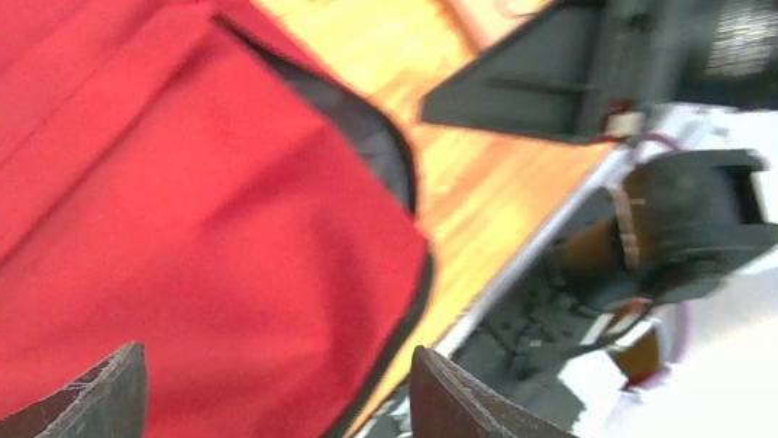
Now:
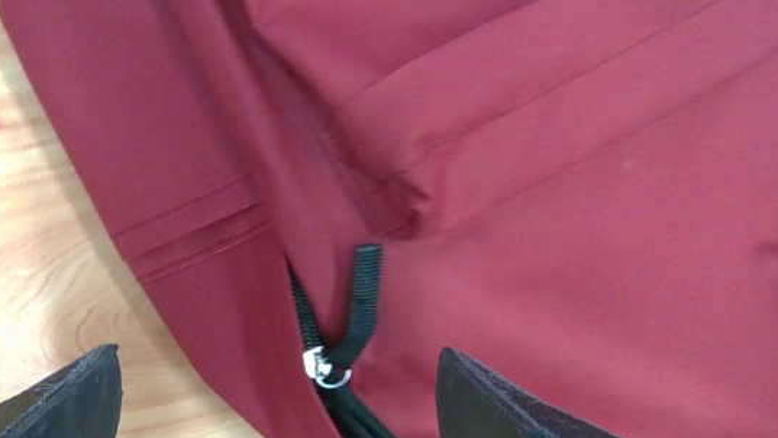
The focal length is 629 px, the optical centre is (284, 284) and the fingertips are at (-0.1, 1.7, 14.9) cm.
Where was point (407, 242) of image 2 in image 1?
out of view
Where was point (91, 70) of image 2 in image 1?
out of view
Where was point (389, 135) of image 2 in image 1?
out of view
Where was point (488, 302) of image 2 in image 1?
[16, 370]
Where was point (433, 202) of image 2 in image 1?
out of view
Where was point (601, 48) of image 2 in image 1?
out of view
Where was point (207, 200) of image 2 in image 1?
out of view
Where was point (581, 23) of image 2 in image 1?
out of view
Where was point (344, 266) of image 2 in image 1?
out of view
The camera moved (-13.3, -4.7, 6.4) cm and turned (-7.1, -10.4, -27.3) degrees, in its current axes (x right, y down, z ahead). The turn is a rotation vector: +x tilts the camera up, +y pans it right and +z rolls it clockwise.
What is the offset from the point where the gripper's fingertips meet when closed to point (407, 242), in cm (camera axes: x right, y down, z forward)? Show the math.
In image 1: out of view, so can't triangulate
Estimated depth ≈ 20.6 cm
Right of the camera = (x - centre x) × depth / focal length = (407 - 284) × 20.6 / 629 = 4.0 cm
Down from the camera = (y - centre y) × depth / focal length = (242 - 284) × 20.6 / 629 = -1.4 cm
Offset = (right, down, depth) - fingertips = (4.0, -1.4, 20.6) - (-0.1, 1.7, 14.9) = (4.1, -3.1, 5.7) cm
Between the fingers? no
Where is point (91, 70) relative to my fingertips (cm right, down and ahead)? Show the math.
In image 1: out of view, so can't triangulate
Estimated depth ≈ 22.6 cm
Right of the camera = (x - centre x) × depth / focal length = (91 - 284) × 22.6 / 629 = -6.9 cm
Down from the camera = (y - centre y) × depth / focal length = (70 - 284) × 22.6 / 629 = -7.7 cm
Offset = (right, down, depth) - fingertips = (-6.9, -7.7, 22.6) - (-0.1, 1.7, 14.9) = (-6.8, -9.4, 7.7) cm
Between the fingers? no
